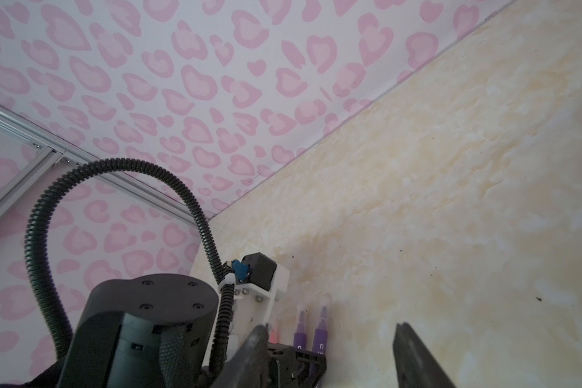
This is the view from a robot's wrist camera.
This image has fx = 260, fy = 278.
I need to line up with the purple pen seen at <320, 335>. How far sideways? Reply in plain English. Answer: About 0.3 in left.
Tool tip moves 10 in along its heading. Still short of the purple pen seen at <320, 335> afterwards? Write 1 for yes and 0 for no. Answer: 0
